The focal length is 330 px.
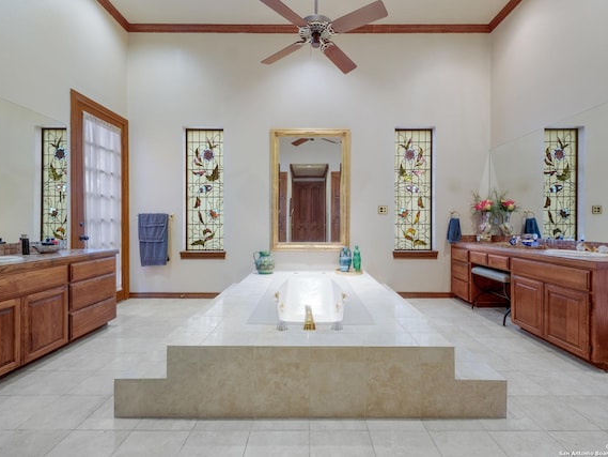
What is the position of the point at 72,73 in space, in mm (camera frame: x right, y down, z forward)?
(-2341, -1566, 3343)

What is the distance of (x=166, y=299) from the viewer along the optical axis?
4285 mm

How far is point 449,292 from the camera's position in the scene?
4269mm

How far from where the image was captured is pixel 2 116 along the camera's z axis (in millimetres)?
2586

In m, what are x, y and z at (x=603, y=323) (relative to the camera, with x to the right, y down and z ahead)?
(2.03, 0.64, 2.19)

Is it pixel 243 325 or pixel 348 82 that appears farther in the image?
pixel 348 82

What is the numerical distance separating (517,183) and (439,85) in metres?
1.58

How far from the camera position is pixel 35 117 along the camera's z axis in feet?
9.55

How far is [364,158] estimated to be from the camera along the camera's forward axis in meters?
4.25

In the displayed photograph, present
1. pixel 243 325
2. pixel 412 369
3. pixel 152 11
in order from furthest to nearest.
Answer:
pixel 152 11
pixel 243 325
pixel 412 369

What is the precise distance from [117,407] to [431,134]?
4325mm

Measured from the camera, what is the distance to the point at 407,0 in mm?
3680

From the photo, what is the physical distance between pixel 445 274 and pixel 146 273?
12.8 ft

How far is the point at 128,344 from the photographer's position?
2.78m

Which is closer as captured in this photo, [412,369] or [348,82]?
[412,369]

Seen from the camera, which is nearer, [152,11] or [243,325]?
[243,325]

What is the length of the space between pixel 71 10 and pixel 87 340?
3.22 metres

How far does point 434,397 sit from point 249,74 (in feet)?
13.4

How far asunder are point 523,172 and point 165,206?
4.34 meters

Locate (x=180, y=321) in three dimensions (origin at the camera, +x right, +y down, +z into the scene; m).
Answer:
(-1.28, 0.96, 3.41)

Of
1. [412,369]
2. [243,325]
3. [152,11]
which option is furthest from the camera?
[152,11]

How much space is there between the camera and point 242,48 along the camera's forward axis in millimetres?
4242

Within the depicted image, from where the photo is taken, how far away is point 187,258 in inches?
169
